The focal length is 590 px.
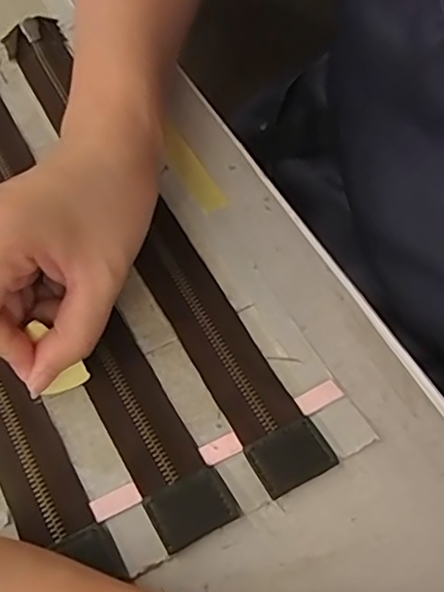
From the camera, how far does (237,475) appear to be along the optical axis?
0.842ft

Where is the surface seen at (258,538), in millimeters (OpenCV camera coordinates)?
(16, 107, 243)

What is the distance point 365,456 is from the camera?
26.3 centimetres

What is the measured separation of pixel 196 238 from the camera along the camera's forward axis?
0.324m

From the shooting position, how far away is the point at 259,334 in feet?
0.967

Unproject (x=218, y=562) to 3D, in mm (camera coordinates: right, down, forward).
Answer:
(-1, 115, 236)

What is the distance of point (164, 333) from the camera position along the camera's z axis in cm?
29.2

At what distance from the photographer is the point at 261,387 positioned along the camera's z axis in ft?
0.910

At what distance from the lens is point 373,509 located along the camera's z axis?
0.251 meters

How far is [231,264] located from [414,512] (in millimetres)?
149

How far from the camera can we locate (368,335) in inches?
11.72

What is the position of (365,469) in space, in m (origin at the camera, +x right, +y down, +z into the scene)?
(0.064, 0.080, 0.260)

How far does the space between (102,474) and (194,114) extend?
0.211 metres

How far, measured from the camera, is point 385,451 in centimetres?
26.5
